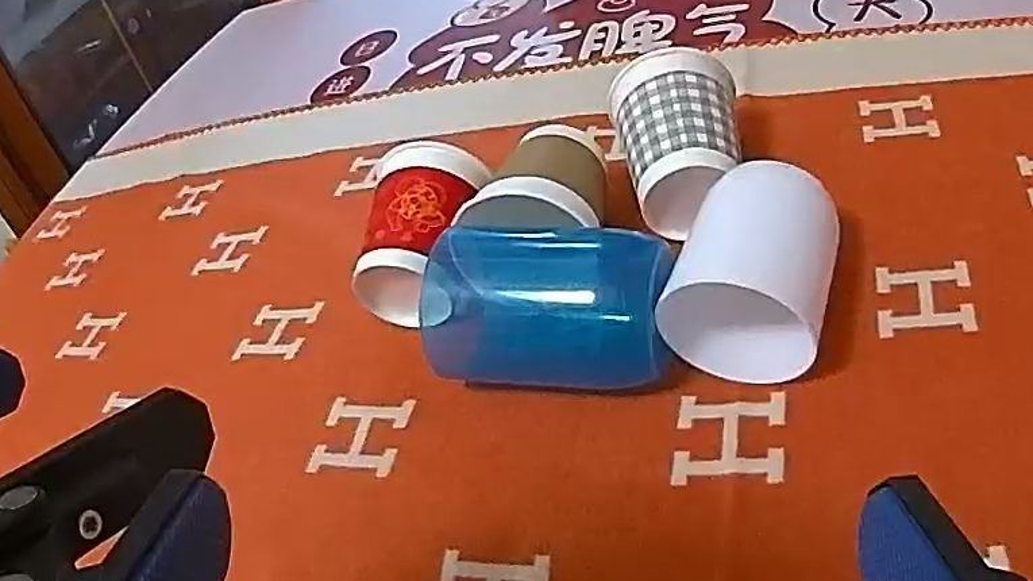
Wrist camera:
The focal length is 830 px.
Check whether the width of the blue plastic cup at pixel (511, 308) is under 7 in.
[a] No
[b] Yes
[b]
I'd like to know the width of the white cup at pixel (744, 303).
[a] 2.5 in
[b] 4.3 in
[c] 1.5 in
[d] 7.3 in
[a]
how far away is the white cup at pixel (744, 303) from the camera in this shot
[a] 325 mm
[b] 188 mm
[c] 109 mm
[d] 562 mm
[a]
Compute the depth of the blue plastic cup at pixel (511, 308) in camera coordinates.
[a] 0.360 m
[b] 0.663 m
[a]
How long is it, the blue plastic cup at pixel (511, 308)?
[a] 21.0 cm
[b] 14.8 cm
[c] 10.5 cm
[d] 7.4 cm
[c]
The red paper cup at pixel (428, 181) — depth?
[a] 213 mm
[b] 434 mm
[b]
